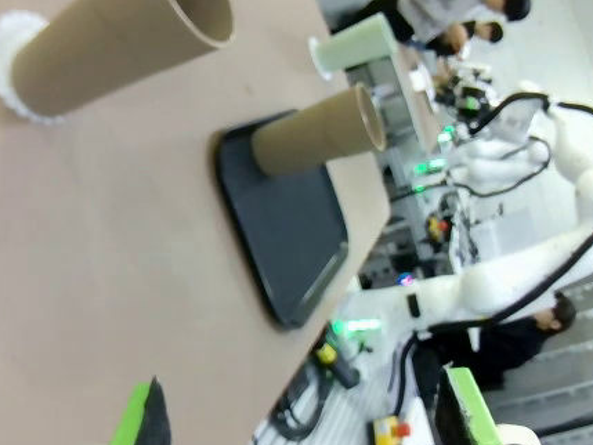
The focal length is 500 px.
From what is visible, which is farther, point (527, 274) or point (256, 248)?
point (527, 274)

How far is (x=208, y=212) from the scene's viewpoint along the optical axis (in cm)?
53.2

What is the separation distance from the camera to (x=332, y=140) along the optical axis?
0.599 m

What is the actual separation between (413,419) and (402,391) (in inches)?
4.88

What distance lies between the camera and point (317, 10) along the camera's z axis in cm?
115.2

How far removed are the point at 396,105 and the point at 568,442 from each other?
106.09 inches

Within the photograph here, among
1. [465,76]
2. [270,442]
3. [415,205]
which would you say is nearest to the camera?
[270,442]

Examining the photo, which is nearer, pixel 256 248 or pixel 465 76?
pixel 256 248

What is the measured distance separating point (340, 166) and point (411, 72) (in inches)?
70.26

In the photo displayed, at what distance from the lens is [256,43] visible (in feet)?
2.500

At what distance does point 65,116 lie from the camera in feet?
1.225

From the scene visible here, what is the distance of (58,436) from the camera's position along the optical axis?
0.967 ft

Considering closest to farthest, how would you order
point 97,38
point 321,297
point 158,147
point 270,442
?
1. point 97,38
2. point 158,147
3. point 321,297
4. point 270,442

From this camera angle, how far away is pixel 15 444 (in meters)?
0.263

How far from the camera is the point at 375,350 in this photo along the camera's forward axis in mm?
1177

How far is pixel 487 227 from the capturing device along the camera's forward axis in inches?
106.99

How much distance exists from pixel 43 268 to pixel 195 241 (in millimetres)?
192

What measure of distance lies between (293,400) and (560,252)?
0.651 m

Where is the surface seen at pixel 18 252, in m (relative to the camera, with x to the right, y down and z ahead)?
(-0.189, 0.021, 0.307)

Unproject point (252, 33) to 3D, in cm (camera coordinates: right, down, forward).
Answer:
(-6.7, -29.9, 75.8)

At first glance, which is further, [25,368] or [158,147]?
[158,147]

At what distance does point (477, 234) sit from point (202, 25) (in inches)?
106.13

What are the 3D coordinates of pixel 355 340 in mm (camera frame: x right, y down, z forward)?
(138, 270, 1127)
